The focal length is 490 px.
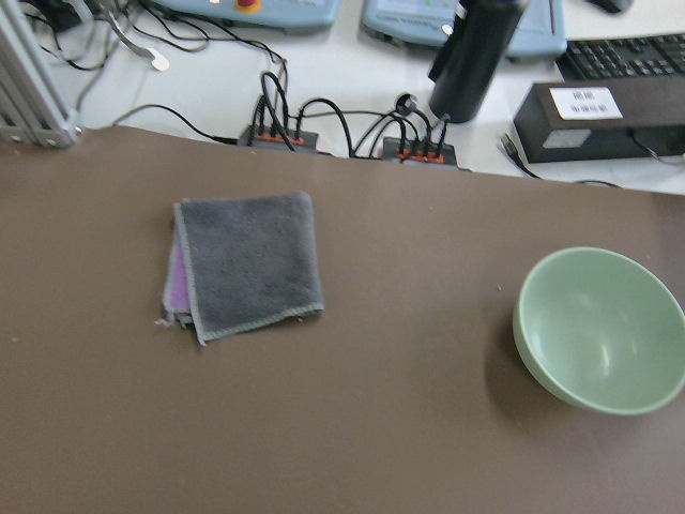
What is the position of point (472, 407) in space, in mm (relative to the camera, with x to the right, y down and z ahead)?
(103, 121, 395)

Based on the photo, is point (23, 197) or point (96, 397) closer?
point (96, 397)

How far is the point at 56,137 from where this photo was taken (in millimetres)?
464

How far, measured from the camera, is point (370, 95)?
67.9cm

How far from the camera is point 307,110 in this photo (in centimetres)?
65.8

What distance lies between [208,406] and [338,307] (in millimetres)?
131

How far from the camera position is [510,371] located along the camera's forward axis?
41.2cm

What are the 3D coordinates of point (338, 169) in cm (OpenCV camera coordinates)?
(-0.5, -8.5, 49.3)

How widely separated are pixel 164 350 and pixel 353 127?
385 millimetres

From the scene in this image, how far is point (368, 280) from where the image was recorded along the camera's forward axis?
0.44 meters

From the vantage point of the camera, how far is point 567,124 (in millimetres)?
596

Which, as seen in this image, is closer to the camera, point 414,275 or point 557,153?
point 414,275

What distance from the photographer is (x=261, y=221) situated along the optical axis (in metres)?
0.45

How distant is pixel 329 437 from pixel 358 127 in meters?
0.41

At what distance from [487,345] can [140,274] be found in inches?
11.92

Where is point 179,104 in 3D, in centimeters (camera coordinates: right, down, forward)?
(-21.6, -19.8, 65.0)

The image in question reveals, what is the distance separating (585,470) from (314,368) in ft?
0.73

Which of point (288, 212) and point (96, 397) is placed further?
point (288, 212)

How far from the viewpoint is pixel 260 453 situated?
14.47 inches

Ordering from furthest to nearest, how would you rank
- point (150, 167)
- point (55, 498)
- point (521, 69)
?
point (521, 69) > point (150, 167) > point (55, 498)

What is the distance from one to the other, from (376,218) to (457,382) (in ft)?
0.54

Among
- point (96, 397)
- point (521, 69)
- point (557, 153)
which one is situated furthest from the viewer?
point (521, 69)

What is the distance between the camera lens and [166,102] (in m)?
0.65
